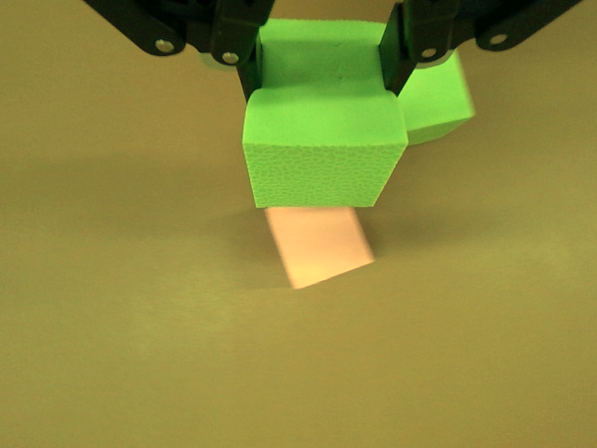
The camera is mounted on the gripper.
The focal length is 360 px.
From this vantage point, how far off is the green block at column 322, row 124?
The camera is separated from the green block at column 322, row 124 by 0.133 m.
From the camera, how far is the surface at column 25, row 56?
The estimated depth of the surface at column 25, row 56 from the camera is 0.323 m.
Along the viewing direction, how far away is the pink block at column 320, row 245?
The pink block at column 320, row 245 sits 0.256 m from the camera.
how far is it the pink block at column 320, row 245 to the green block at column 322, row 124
distance from the pink block at column 320, row 245 to the green block at column 322, row 124 is roughly 0.133 m
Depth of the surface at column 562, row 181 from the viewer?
The distance from the camera to the surface at column 562, row 181 is 0.338 m.
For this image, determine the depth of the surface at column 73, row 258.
The surface at column 73, row 258 has a depth from the camera of 0.301 m.
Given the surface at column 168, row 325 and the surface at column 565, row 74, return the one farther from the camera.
Of the surface at column 168, row 325 and the surface at column 565, row 74, the one farther from the camera is the surface at column 565, row 74.
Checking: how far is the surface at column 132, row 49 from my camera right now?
The camera sees the surface at column 132, row 49 at a depth of 0.330 m.
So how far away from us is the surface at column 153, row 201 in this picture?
In this image, the depth of the surface at column 153, row 201 is roughly 0.312 m.
